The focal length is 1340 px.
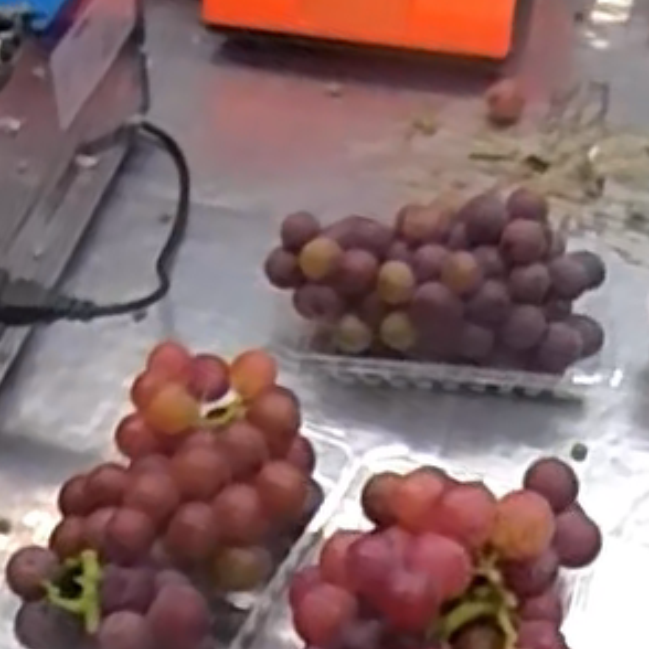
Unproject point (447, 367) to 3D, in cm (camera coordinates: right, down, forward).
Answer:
(6.7, 2.4, 74.7)

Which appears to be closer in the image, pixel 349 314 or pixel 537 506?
pixel 537 506

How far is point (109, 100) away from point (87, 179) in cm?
6.4

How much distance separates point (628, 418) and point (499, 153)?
281 millimetres

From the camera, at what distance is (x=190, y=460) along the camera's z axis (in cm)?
62.1

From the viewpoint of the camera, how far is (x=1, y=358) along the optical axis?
75.7 centimetres

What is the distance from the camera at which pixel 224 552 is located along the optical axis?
61.0cm

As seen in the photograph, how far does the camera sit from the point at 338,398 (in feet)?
2.53

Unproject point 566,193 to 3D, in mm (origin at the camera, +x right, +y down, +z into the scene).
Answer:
(166, -90, 930)

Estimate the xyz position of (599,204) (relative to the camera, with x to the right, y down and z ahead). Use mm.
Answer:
(185, -82, 916)

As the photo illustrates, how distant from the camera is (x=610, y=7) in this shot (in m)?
1.14

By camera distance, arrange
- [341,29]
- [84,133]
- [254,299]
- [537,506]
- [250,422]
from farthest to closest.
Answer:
[341,29]
[84,133]
[254,299]
[250,422]
[537,506]

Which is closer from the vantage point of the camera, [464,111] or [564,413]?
[564,413]

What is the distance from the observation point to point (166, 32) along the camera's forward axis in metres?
1.12

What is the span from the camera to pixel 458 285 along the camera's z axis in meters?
0.73

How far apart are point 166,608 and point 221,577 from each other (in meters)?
0.06

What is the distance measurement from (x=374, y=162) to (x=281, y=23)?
19.9cm

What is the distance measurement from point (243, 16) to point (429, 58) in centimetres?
16.8

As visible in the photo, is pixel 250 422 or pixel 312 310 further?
pixel 312 310

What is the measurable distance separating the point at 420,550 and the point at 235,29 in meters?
0.65

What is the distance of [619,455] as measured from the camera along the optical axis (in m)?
0.73

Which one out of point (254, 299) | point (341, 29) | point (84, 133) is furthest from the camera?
point (341, 29)

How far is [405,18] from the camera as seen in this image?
1075 mm
